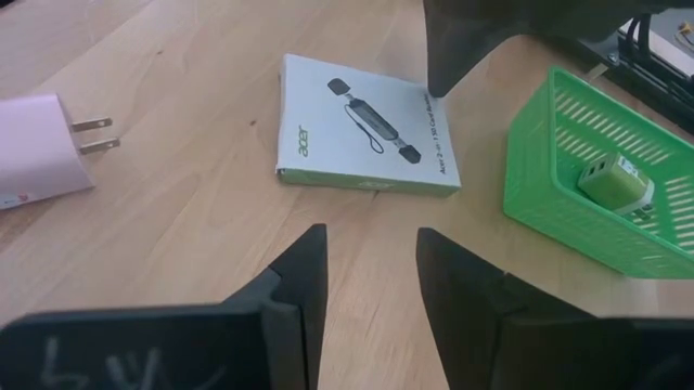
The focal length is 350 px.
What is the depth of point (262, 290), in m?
0.066
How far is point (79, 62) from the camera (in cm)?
18.7
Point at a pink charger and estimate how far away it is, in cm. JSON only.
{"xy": [45, 172], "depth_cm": 14.1}
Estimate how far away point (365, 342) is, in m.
0.179
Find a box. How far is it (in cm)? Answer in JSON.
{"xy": [364, 140], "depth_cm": 21.5}
